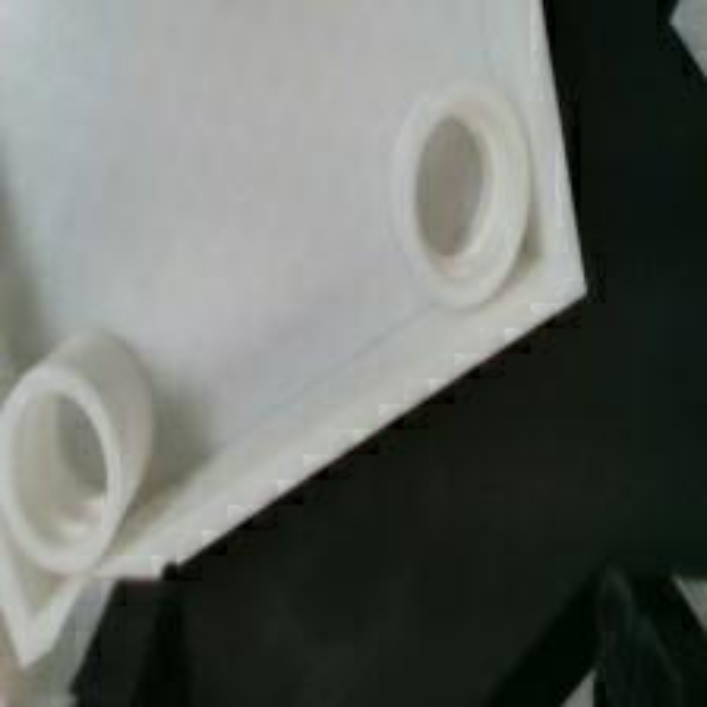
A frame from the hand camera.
Is the spot at pixel (130, 462) or is the spot at pixel (462, 635) the farther one from the camera? Answer: The spot at pixel (462, 635) is the farther one.
Along the viewing direction, how far away is the spot at pixel (594, 377), in inches? Roughly is fine. Answer: Its depth is about 7 in.
How far back from the lens is the spot at pixel (314, 509), in inches? Roughly is fine. Answer: The spot at pixel (314, 509) sits about 7 in away.
